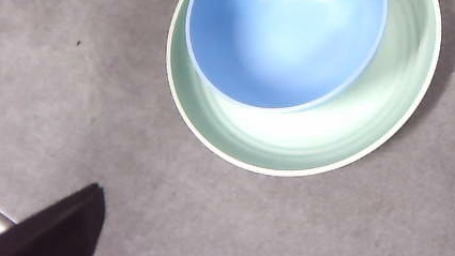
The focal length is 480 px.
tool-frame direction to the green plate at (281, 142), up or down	down
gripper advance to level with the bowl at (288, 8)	27.1 centimeters
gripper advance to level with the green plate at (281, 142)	20.2 centimeters
